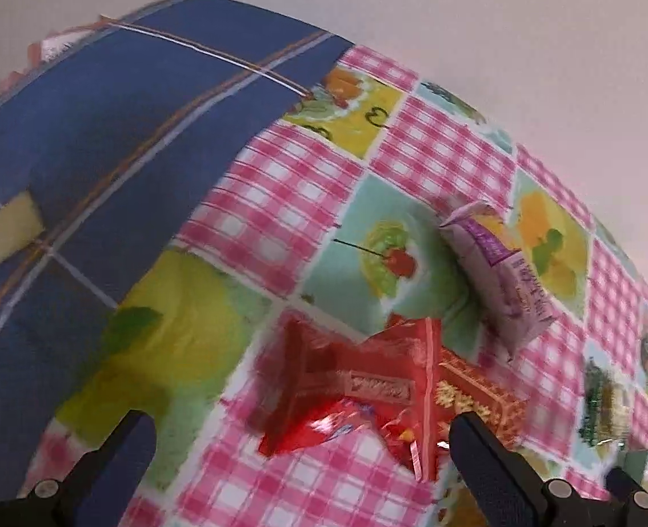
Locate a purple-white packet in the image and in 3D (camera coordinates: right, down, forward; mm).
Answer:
[502, 270], at (112, 1, 201)

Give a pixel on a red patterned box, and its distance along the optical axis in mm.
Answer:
(479,399), 178 mm

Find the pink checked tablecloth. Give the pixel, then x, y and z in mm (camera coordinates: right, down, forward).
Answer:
(302, 499), at (-9, 111, 139)

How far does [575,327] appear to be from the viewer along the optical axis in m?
0.25

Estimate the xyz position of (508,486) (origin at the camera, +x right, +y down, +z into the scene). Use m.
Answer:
(0.047, 0.052, 0.065)

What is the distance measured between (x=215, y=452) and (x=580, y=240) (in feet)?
1.23

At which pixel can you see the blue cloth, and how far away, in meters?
(119, 122), 0.209 meters

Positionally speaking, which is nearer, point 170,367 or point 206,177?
point 170,367

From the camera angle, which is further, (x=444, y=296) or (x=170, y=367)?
(x=444, y=296)

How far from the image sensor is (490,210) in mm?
232

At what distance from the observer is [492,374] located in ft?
0.67

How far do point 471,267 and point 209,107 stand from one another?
0.22 metres

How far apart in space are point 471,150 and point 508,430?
0.781 ft

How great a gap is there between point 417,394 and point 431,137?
23.7 cm

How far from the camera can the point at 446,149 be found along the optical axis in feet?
0.94

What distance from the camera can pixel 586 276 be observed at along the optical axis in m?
0.28

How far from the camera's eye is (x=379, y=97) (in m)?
0.29

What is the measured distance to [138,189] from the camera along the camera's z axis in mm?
189

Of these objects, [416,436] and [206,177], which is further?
[206,177]

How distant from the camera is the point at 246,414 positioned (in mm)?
151

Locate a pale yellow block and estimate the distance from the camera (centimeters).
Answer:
[14, 228], 14.4 centimeters

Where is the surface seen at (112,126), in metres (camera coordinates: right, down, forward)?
(-0.147, -0.105, 0.206)
